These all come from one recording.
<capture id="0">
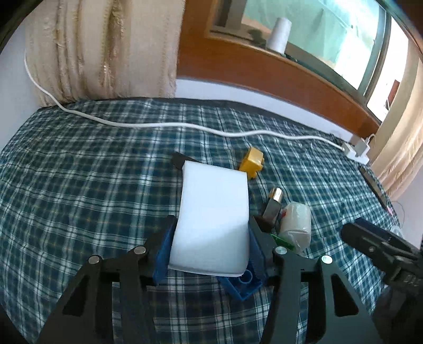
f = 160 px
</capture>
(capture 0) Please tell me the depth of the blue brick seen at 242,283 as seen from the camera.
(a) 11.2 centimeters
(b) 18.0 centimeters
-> a
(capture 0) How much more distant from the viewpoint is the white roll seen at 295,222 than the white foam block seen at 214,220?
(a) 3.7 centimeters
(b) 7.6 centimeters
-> a
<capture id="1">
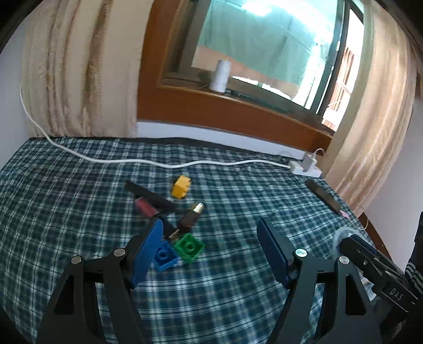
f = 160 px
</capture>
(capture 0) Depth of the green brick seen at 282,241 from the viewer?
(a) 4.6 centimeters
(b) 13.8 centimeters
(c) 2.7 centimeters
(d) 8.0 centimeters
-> b
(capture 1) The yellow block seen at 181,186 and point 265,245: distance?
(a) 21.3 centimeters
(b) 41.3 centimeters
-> a
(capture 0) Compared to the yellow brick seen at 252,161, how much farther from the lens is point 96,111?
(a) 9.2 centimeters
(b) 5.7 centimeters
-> b
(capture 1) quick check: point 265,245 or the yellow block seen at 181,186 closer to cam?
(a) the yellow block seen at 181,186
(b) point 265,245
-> b
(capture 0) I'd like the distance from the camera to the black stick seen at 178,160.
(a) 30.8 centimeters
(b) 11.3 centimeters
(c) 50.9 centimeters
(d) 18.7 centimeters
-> d
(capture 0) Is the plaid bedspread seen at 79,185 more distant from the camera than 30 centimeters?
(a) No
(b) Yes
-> a
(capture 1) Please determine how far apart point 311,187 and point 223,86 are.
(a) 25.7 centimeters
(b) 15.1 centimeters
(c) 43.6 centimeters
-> c
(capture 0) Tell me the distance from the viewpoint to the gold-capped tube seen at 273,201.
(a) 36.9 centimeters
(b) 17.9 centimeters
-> b
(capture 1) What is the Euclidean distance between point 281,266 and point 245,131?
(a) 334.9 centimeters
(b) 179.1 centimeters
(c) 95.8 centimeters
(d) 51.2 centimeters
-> d
